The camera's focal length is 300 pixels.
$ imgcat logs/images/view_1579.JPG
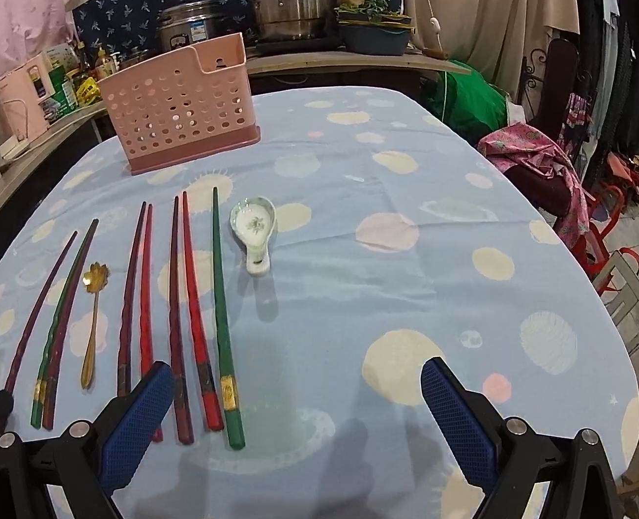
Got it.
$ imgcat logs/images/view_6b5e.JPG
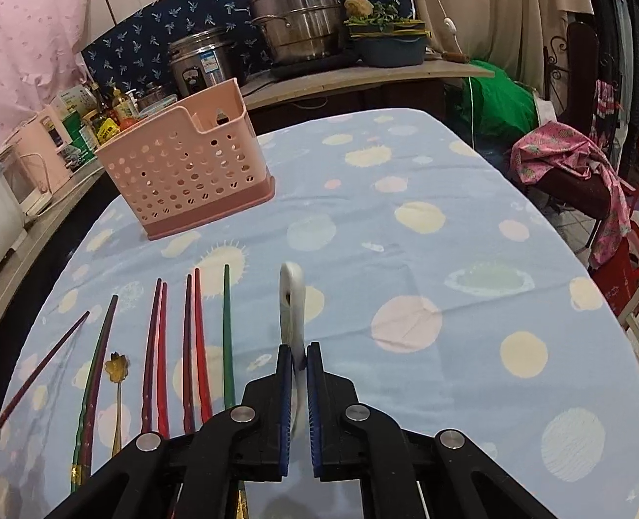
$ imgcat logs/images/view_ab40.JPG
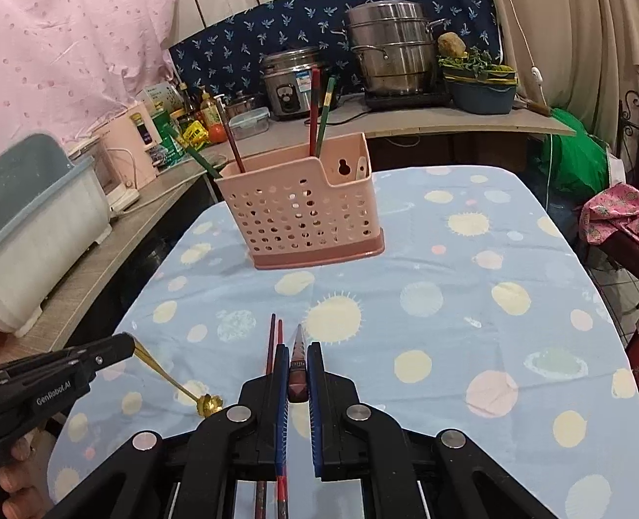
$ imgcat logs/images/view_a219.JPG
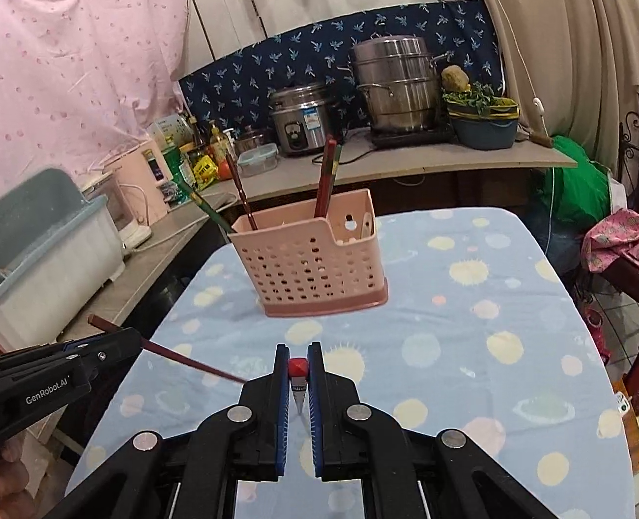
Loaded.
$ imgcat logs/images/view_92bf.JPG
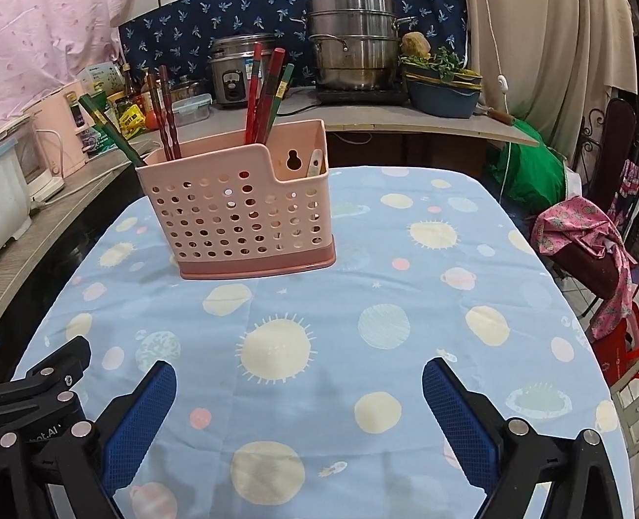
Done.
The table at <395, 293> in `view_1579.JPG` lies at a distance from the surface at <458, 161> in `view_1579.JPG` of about 21.2cm.
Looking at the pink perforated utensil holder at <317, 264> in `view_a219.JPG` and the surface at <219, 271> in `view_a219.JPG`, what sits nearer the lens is the pink perforated utensil holder at <317, 264> in `view_a219.JPG`.
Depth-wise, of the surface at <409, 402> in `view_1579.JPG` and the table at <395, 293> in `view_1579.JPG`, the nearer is the surface at <409, 402> in `view_1579.JPG`.
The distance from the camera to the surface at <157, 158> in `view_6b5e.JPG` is 29.3cm.
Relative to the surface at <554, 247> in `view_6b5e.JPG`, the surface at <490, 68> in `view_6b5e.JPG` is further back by 63.1cm.
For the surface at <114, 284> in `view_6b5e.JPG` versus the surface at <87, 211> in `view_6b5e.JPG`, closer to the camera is the surface at <114, 284> in `view_6b5e.JPG`.
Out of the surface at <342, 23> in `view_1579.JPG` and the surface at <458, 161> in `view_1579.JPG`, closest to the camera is the surface at <458, 161> in `view_1579.JPG`.
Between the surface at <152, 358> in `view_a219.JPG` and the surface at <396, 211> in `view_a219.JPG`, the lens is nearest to the surface at <152, 358> in `view_a219.JPG`.
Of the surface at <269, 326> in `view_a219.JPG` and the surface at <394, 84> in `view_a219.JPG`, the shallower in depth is the surface at <269, 326> in `view_a219.JPG`.
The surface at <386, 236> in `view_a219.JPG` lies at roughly 55.4cm from the camera.
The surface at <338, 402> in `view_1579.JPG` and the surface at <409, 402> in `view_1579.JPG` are 3.8cm apart.
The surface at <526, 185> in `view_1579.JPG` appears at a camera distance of 85.1cm.
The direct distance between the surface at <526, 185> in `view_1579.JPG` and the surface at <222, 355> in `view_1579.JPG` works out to 108.0cm.
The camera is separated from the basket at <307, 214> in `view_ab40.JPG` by 36.5cm.
